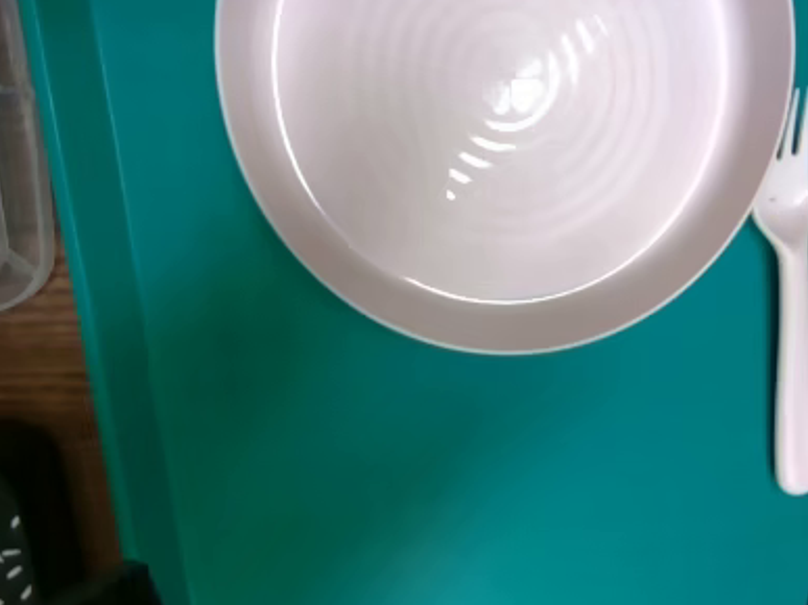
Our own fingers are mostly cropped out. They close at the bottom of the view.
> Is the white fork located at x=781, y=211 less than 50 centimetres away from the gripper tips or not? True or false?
true
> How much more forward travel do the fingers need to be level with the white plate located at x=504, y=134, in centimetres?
about 17.6 centimetres
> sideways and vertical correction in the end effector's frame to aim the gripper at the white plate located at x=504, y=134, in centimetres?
right: 0.7 centimetres; up: 3.8 centimetres
